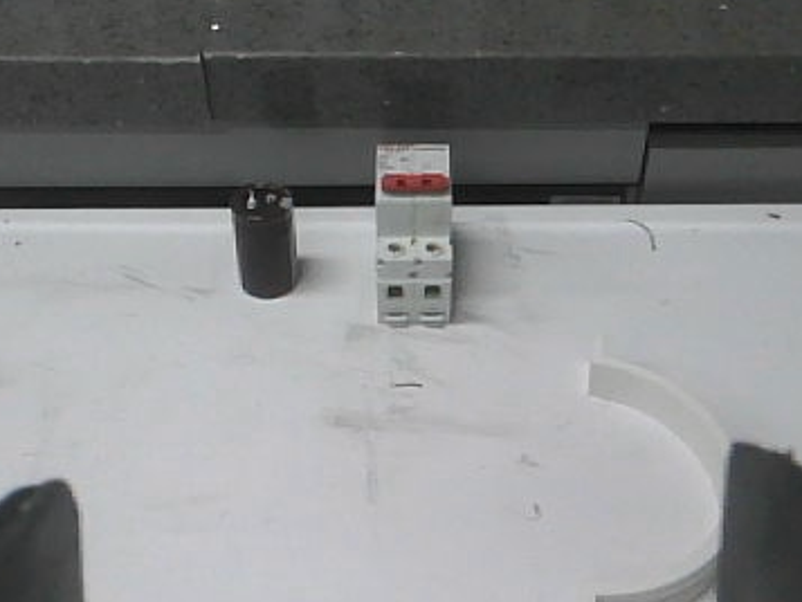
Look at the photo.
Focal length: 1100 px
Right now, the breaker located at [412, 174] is 39.3 cm from the gripper tips.
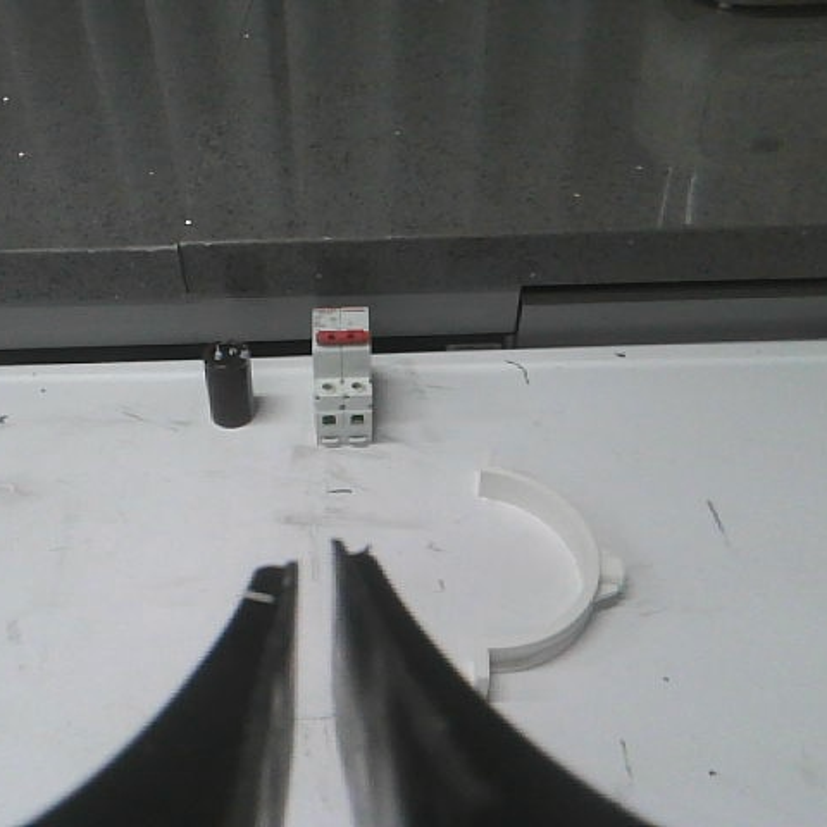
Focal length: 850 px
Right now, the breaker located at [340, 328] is 40.0 cm from the gripper tips.
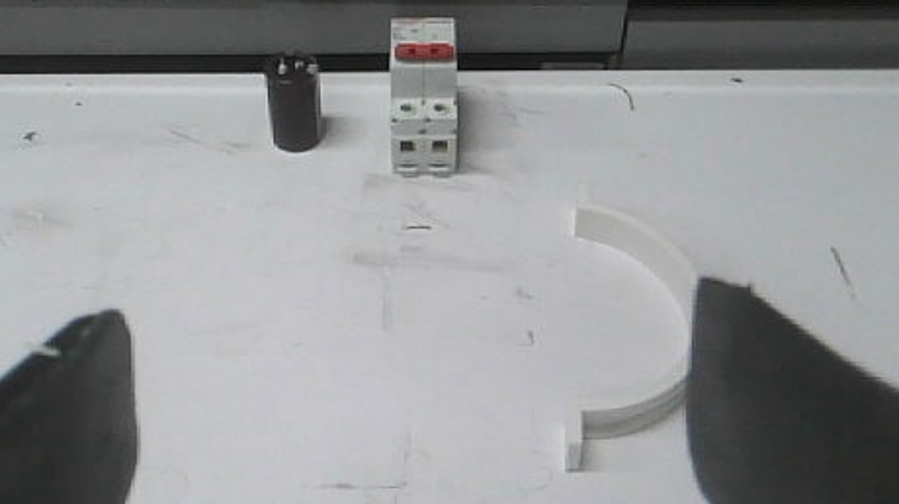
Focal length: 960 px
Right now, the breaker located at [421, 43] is 39.4 cm from the gripper tips.
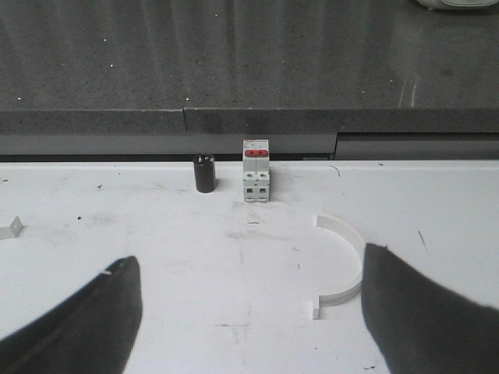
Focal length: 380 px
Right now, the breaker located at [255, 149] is 39.6 cm from the gripper tips.
